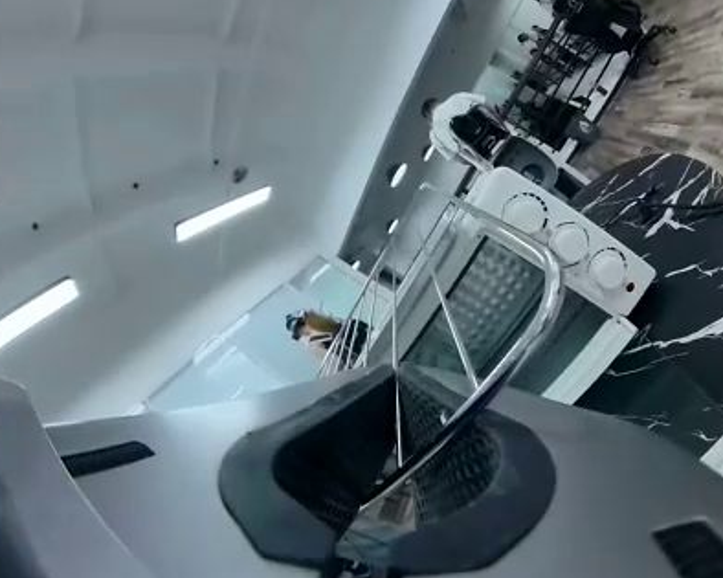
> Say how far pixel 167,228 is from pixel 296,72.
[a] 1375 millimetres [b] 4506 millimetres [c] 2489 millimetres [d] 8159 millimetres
c
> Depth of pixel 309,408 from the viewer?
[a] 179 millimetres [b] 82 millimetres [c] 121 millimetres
b
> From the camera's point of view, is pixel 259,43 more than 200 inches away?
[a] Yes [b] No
b
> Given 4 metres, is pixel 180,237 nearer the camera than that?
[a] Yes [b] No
a
